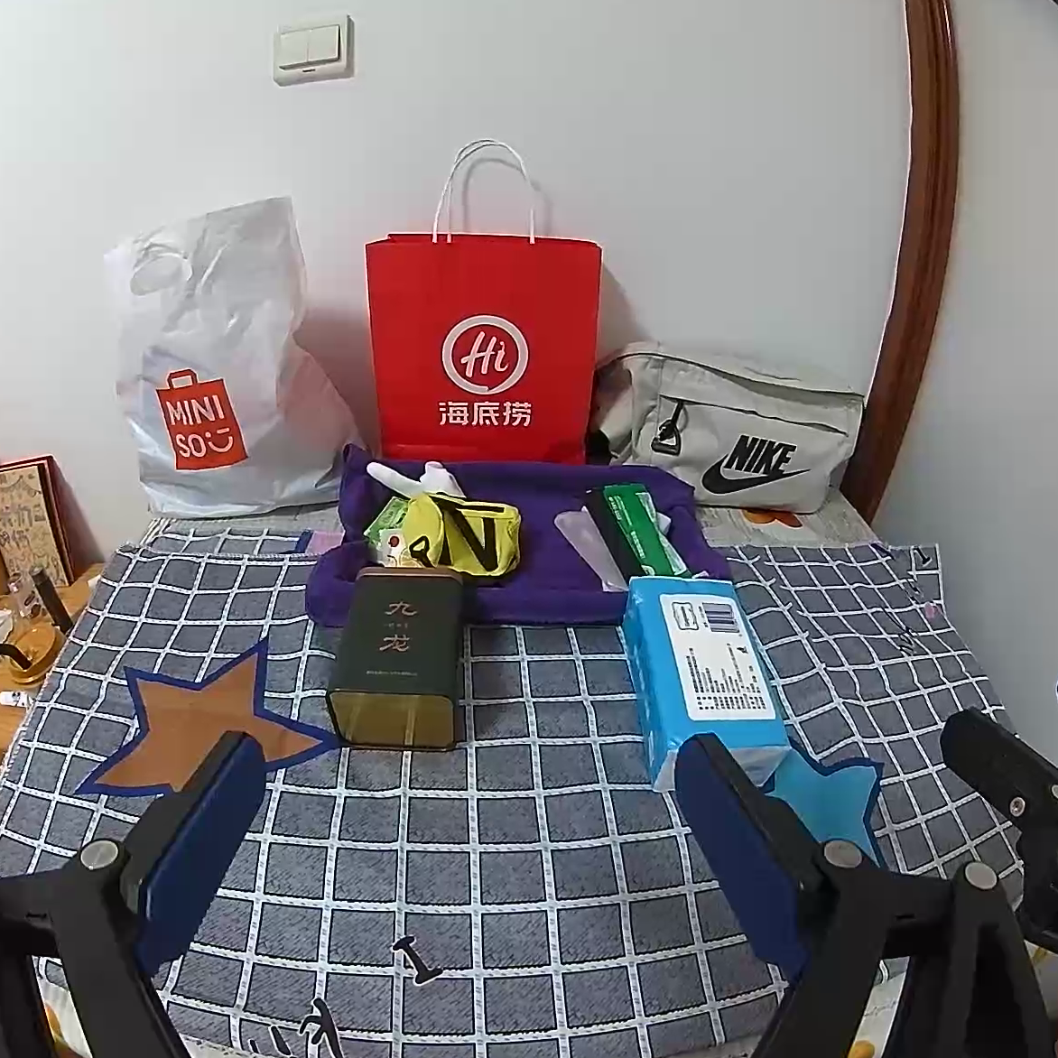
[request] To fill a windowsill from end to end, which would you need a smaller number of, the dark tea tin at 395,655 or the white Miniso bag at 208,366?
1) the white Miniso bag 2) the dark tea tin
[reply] 1)
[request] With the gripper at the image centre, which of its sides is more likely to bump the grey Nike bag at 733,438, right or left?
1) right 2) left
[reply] 1)
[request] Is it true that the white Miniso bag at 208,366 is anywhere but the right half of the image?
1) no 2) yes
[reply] 2)
